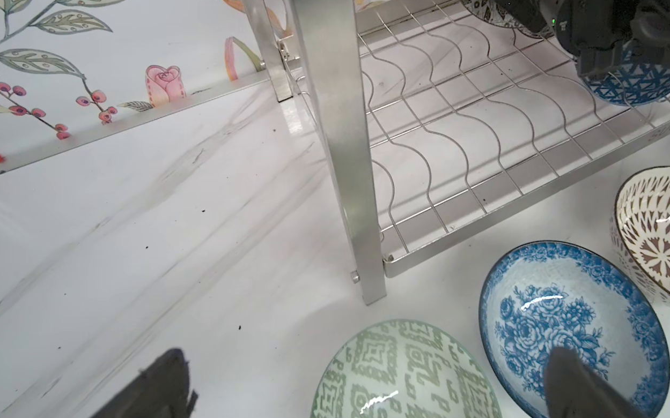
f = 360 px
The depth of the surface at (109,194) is 429 mm.
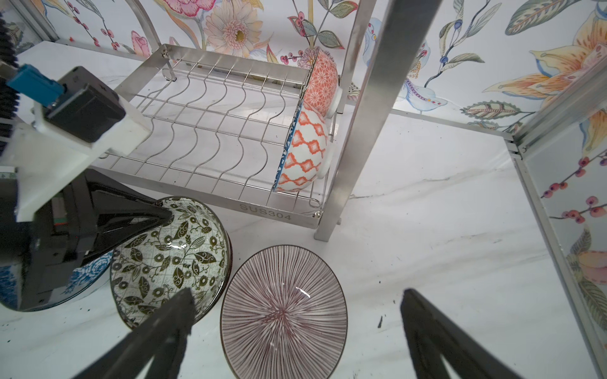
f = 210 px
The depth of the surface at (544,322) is 259 mm.
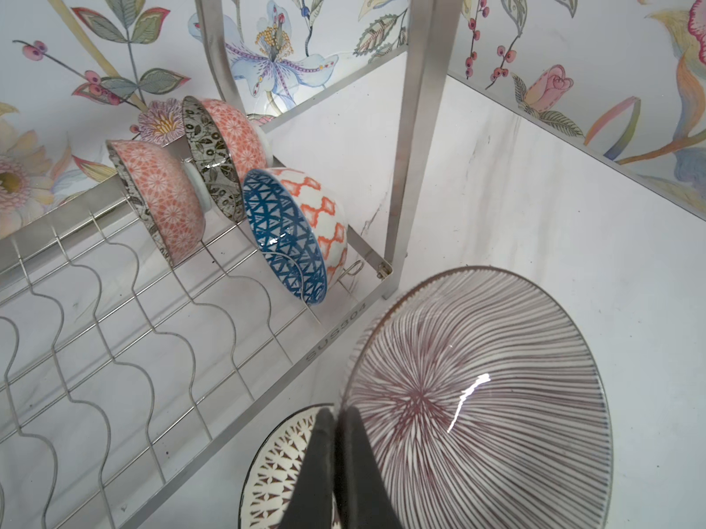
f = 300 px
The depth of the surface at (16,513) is 233 mm.
